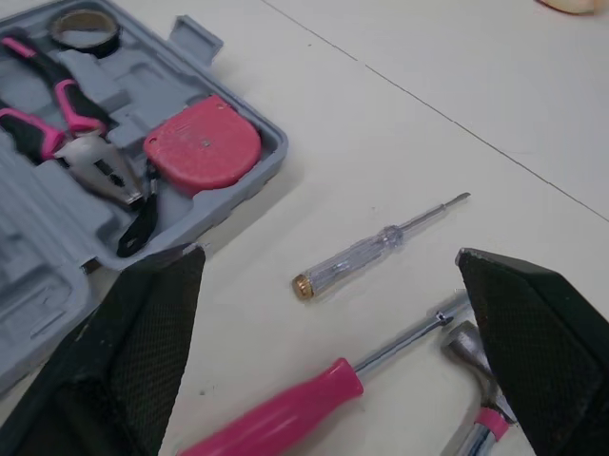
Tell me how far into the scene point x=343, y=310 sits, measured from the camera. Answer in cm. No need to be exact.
Its depth is about 19 cm.
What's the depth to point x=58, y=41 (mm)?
Around 239 mm.
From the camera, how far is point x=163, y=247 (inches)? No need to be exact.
It's about 7 in away.
